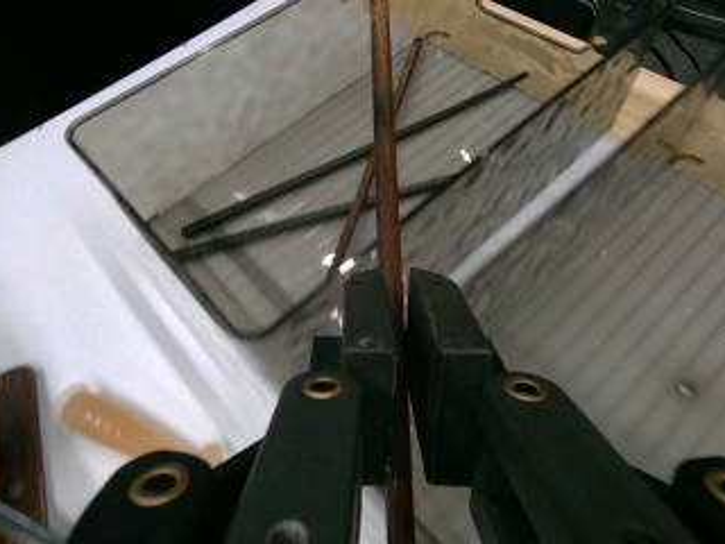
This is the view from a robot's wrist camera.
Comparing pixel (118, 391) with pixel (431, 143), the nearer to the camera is pixel (118, 391).
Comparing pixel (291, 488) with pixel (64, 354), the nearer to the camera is pixel (291, 488).
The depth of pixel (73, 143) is 222 mm.
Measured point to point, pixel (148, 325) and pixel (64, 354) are 45 mm apart.
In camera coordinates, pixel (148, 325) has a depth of 254 mm.
